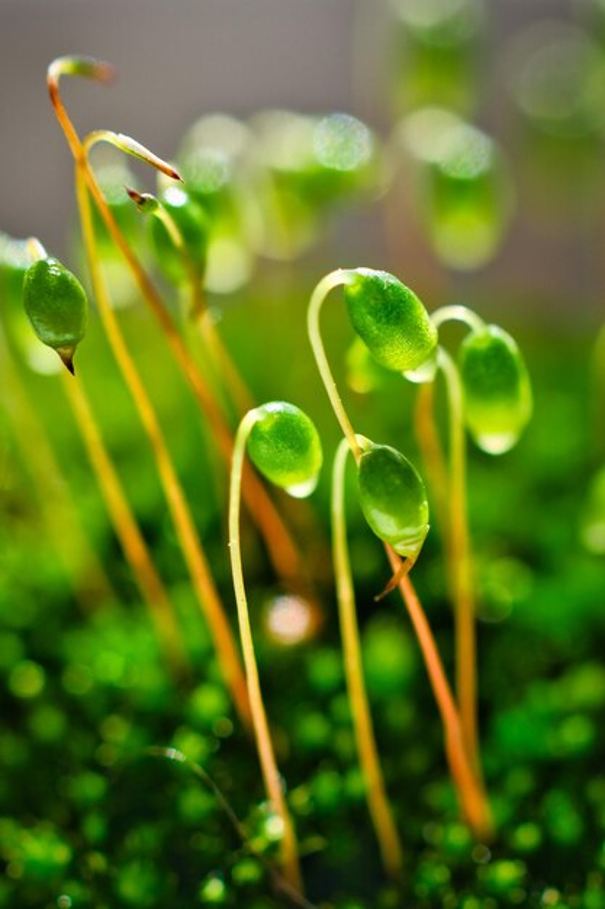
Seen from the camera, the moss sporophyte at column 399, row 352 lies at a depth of 1.5 in.
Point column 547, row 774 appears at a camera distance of 2.0 in.
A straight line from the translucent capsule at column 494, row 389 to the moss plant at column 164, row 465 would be 0.4 in long.
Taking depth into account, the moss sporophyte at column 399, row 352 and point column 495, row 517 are 0.9 in apart.
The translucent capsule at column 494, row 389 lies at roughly 1.7 in from the camera.
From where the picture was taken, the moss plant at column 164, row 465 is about 1.8 in away.
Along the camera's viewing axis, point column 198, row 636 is 2.1 in out.
